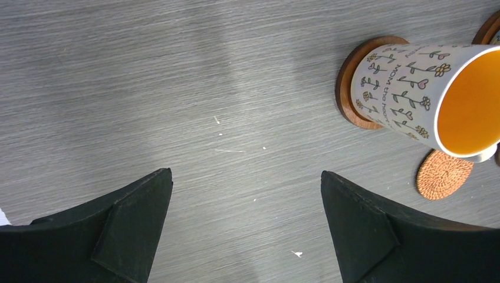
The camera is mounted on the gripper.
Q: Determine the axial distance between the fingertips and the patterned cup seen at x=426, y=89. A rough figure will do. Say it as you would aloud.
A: Seven centimetres.
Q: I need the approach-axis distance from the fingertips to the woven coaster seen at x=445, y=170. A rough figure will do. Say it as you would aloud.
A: Thirteen centimetres.
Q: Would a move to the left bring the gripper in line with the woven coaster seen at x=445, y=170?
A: Nope.
